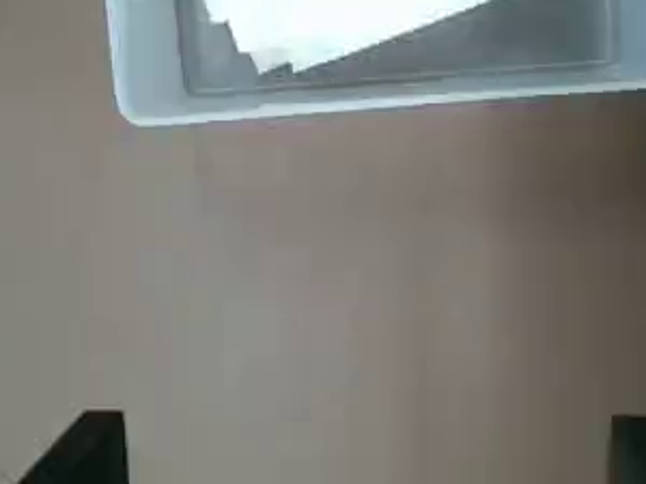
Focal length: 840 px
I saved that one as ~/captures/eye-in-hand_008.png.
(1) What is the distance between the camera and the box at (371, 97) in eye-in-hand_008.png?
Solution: 49.2 cm.
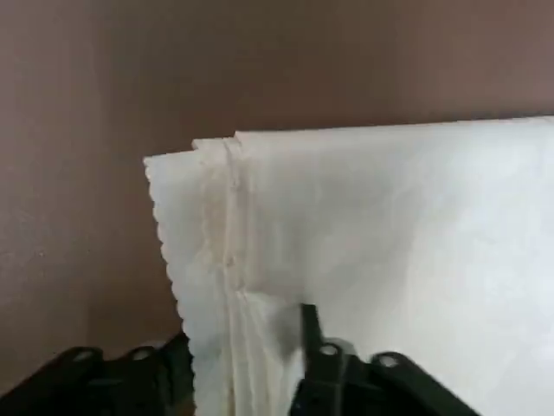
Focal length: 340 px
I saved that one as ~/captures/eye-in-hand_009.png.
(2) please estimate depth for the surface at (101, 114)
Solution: 12.7 cm.
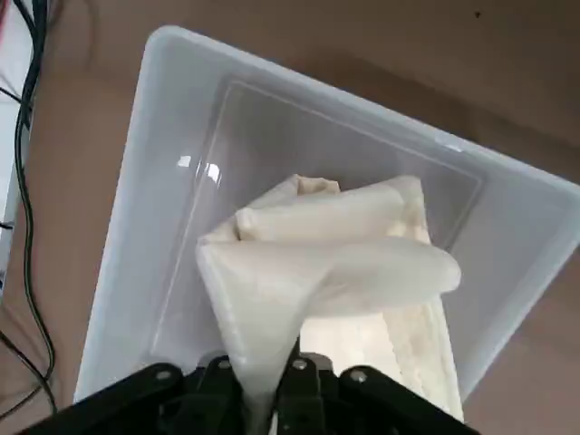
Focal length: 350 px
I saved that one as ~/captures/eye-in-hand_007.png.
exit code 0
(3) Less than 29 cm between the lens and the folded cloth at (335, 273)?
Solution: Yep.
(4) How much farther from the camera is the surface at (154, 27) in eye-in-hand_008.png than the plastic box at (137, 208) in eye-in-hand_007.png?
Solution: 30.8 cm.
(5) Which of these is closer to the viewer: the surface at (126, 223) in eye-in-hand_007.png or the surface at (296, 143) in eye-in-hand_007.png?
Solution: The surface at (126, 223) in eye-in-hand_007.png.
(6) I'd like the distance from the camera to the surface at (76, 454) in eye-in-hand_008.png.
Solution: 13.3 cm.
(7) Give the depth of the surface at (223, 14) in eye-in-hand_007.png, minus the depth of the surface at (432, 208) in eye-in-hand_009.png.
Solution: 10.2 cm.
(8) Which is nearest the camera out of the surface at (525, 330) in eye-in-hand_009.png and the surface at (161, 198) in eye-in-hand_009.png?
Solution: The surface at (161, 198) in eye-in-hand_009.png.
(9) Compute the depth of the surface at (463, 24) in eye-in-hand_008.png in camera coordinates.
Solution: 55.6 cm.
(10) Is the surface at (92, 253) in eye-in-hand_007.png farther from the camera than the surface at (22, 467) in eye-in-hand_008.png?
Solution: Nope.
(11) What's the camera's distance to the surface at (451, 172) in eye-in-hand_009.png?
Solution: 15.7 cm.
